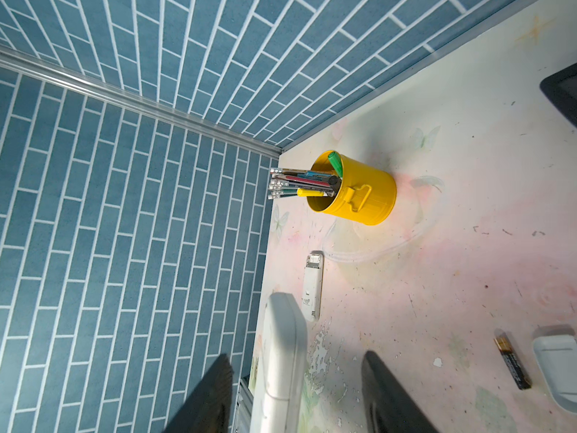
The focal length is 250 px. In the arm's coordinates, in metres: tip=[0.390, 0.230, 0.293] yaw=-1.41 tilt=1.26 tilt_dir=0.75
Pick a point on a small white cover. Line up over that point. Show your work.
Small white cover: pixel (569, 373)
Spot straight below the gripper: (556, 354)
Error right in the picture ≈ 0.004 m
Error up in the picture ≈ -0.015 m
Picture right, in the arm's axes = (cos(yaw), sin(yaw)) = (cos(-1.41), sin(-1.41)) = (0.160, -0.987)
Picture up, in the arm's axes = (-sin(yaw), cos(yaw)) = (0.987, 0.160)
Move = error right × picture right + error up × picture up = 0.004 × (0.160, -0.987) + (-0.015) × (0.987, 0.160) = (-0.014, -0.006) m
New position = tip + move = (0.390, 0.230) + (-0.014, -0.006) = (0.376, 0.224) m
Length of the move = √((-0.014)² + (-0.006)²) = 0.015 m
Lined up before moving (within 0.02 m)? 0.015 < 0.02, so yes
